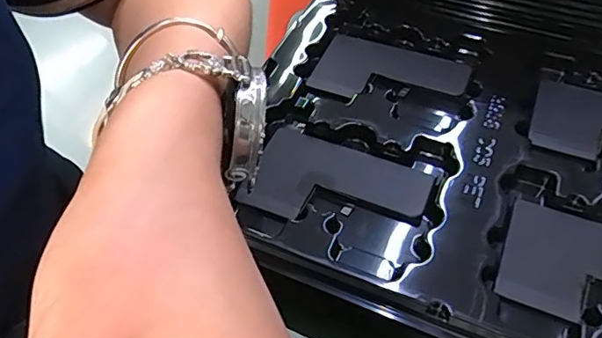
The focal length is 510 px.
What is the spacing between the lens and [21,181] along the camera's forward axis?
238mm

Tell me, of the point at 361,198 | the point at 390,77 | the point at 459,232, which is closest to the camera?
the point at 459,232

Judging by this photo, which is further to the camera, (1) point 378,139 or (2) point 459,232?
(1) point 378,139

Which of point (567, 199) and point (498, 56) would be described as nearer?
point (567, 199)

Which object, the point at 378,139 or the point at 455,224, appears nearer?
the point at 455,224

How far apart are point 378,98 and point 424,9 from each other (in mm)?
102

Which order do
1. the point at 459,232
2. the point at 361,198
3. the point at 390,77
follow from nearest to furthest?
the point at 459,232 < the point at 361,198 < the point at 390,77

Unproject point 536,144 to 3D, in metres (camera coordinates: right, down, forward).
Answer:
(0.134, -0.014, 0.293)

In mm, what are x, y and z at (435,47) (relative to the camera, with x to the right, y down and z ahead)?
(91, -83, 346)

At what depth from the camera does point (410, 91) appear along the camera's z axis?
1.076 ft

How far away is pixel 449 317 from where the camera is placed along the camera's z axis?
227 millimetres

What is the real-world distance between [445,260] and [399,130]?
84mm

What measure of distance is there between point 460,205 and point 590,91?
0.135 meters

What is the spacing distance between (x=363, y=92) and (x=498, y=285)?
0.139 meters

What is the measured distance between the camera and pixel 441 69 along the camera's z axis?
1.105 feet

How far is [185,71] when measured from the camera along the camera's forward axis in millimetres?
171

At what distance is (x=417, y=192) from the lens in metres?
0.272

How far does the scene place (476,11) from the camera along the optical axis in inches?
14.40

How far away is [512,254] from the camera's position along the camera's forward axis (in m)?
0.252

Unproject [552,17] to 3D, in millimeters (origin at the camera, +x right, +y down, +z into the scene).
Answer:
(171, -103, 350)

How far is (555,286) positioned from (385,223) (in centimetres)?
8.4

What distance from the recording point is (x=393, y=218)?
27.1cm

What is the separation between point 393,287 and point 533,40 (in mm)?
223
